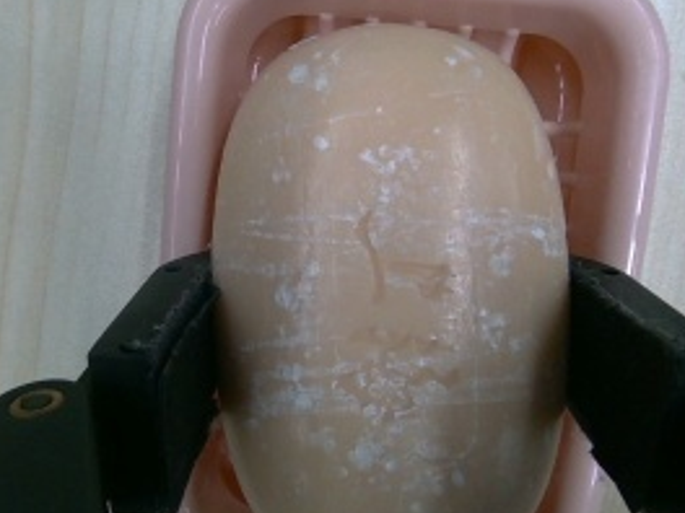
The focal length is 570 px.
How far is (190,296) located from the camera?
0.079m

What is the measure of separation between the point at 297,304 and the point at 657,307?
50mm

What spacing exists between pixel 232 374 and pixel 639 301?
5.9 centimetres

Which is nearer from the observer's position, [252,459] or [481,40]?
[252,459]

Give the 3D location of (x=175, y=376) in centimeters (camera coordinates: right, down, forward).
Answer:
(-2.1, 1.5, 7.0)

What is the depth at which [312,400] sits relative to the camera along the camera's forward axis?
0.076 m

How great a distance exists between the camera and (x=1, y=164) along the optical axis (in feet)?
0.436

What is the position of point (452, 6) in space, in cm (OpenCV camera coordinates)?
(2.0, -4.6, 10.4)

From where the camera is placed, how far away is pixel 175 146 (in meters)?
0.108

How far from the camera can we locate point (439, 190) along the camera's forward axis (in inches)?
2.97

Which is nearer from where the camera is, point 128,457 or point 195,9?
point 128,457

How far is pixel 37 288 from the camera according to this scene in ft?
0.448

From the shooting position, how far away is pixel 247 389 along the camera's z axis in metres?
0.081

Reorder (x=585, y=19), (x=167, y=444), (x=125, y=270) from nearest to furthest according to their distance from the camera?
(x=167, y=444), (x=585, y=19), (x=125, y=270)

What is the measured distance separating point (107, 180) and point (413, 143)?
8.6 centimetres

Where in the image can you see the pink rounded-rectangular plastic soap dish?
[647, 102]

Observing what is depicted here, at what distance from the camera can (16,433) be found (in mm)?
60

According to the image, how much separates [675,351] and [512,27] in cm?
6.7
